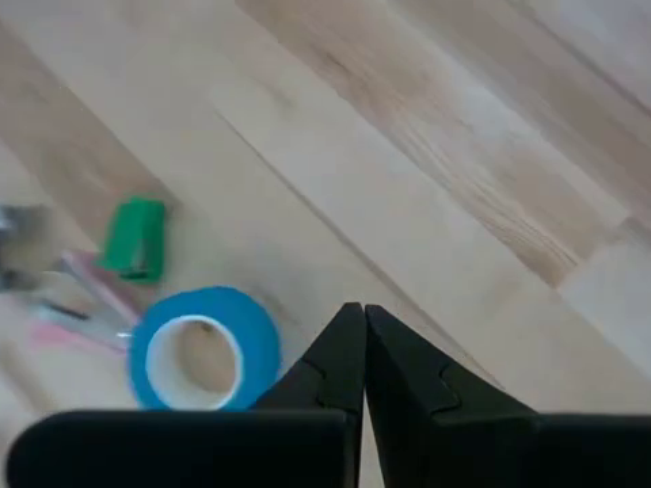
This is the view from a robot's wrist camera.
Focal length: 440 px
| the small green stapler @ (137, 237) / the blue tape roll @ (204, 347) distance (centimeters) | 5.9 |
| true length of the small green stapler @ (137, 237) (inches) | 1.5 |
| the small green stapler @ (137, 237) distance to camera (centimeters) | 19.1 |
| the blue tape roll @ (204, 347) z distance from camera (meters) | 0.207 |
